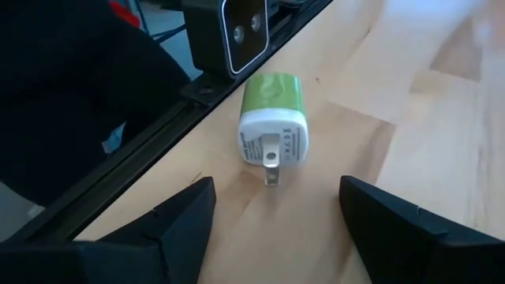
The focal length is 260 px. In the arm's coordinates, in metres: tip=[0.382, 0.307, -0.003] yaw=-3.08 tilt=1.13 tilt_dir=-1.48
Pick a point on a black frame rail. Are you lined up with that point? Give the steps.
Black frame rail: at (198, 103)
Going straight down, the gripper lands at: (282, 185)
Gap right in the picture ~ -0.045 m
Gap up in the picture ~ 0.055 m
Picture right, in the arm's axes = (cos(yaw), sin(yaw)) = (cos(-3.08), sin(-3.08)) = (-0.998, -0.062)
Picture up, in the arm's axes = (-sin(yaw), cos(yaw)) = (0.062, -0.998)
Move = gap right * picture right + gap up * picture up = -0.045 * (-0.998, -0.062) + 0.055 * (0.062, -0.998) = (0.048, -0.052) m
Goal = tip + move = (0.382, 0.307) + (0.048, -0.052) = (0.430, 0.255) m
Distance to move = sqrt(0.048**2 + (-0.052)**2) = 0.071 m
Lined up (within 0.02 m)? 0.071 >= 0.02, so no
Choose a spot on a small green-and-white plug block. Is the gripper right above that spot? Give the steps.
Small green-and-white plug block: at (272, 121)
Going straight down, the gripper lands at: (282, 185)
Gap right in the picture ~ -0.004 m
Gap up in the picture ~ 0.014 m
Picture right, in the arm's axes = (cos(yaw), sin(yaw)) = (cos(-3.08), sin(-3.08)) = (-0.998, -0.062)
Picture up, in the arm's axes = (-sin(yaw), cos(yaw)) = (0.062, -0.998)
Move = gap right * picture right + gap up * picture up = -0.004 * (-0.998, -0.062) + 0.014 * (0.062, -0.998) = (0.005, -0.014) m
Goal = tip + move = (0.382, 0.307) + (0.005, -0.014) = (0.387, 0.293) m
Distance to move = sqrt(0.005**2 + (-0.014)**2) = 0.015 m
Lined up (within 0.02 m)? 0.015 < 0.02, so yes
